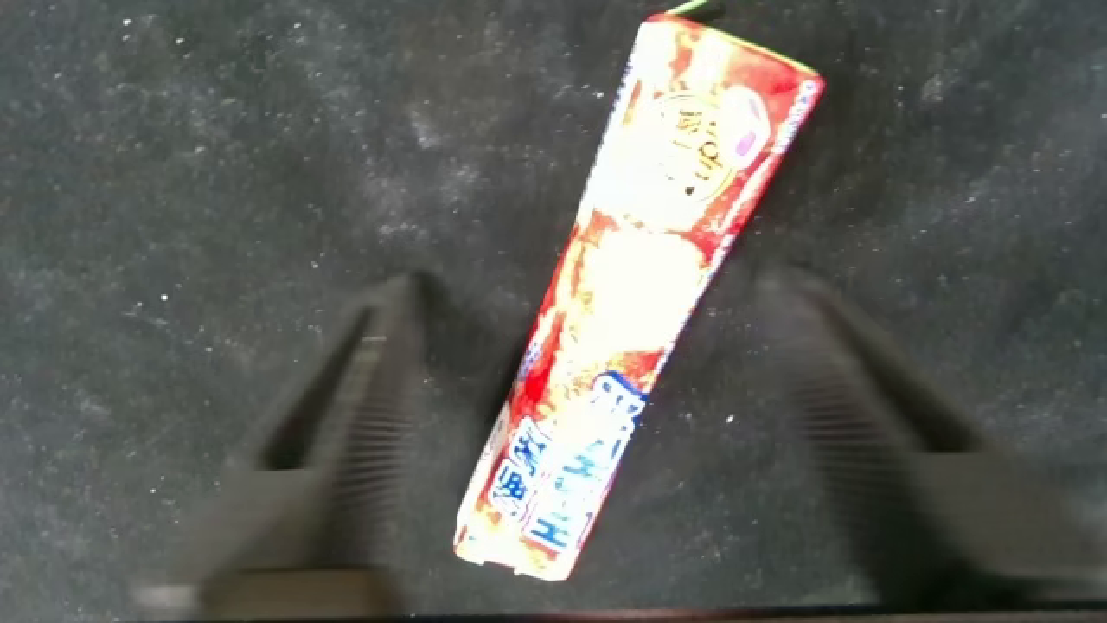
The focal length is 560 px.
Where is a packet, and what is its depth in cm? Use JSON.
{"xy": [632, 312], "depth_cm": 10.3}
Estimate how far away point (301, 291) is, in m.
0.123
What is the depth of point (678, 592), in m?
0.163
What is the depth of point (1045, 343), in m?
0.129
